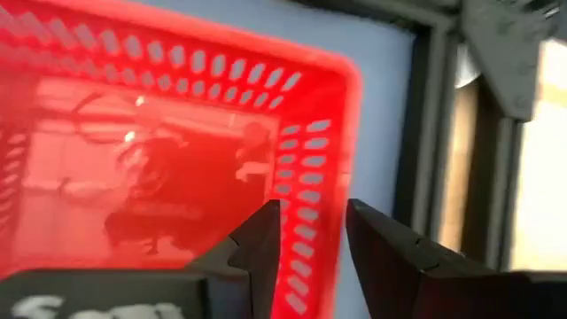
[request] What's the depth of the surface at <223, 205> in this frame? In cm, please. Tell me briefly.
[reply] Looks like 13.9cm.
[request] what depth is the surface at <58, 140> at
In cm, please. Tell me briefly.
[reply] Around 12.1cm.
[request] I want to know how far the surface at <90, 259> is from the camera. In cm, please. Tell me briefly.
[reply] I'd estimate 12.4cm.
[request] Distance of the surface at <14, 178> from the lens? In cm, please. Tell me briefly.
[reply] Roughly 11.7cm.
